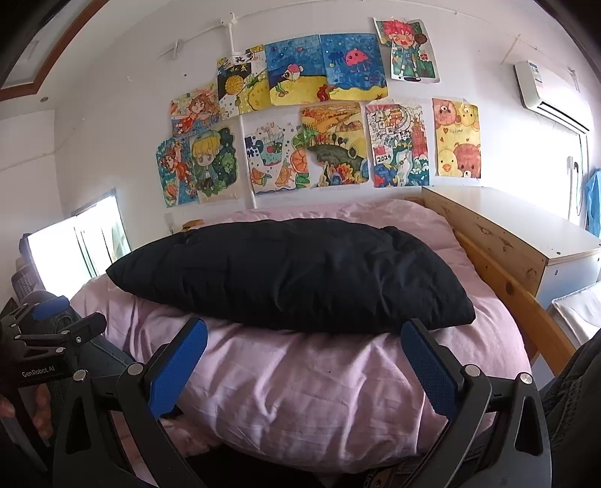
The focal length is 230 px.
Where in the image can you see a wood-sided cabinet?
[507,233]

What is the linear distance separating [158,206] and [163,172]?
210 millimetres

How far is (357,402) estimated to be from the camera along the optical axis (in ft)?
0.681

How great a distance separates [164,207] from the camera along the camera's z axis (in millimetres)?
1154

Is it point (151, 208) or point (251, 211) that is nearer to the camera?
point (251, 211)

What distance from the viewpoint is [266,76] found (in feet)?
2.608

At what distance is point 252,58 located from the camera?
0.765 m

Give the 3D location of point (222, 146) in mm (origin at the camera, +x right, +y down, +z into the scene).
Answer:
(-378, -505, 972)

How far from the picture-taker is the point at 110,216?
1.270m

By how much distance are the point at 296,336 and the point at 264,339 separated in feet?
0.143

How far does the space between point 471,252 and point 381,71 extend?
83.0 centimetres

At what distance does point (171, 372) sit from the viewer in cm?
7.1

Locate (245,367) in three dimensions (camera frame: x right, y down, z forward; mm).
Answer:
(-71, 143, 258)

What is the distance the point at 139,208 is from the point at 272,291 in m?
1.409

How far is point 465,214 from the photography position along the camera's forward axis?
1.783 feet

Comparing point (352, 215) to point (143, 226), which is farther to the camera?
point (143, 226)

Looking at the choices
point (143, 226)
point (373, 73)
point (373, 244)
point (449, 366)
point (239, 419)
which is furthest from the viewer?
point (143, 226)

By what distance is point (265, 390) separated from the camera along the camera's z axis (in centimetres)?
23.5
